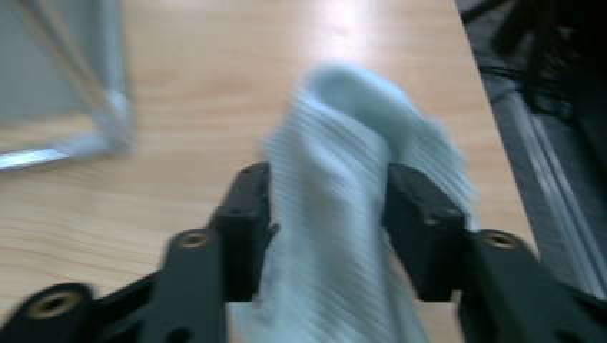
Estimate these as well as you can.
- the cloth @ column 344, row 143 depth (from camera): 4.0 in.
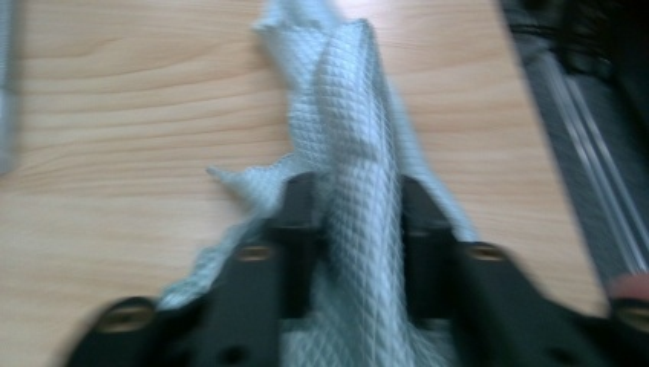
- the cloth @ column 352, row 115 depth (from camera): 3.6 in.
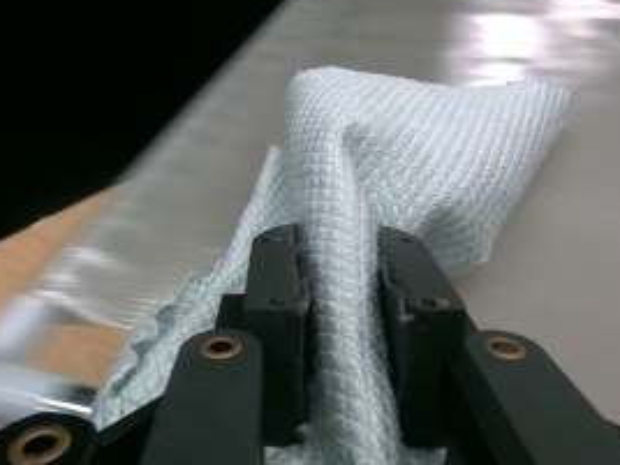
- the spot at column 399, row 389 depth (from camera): 3.0 in.
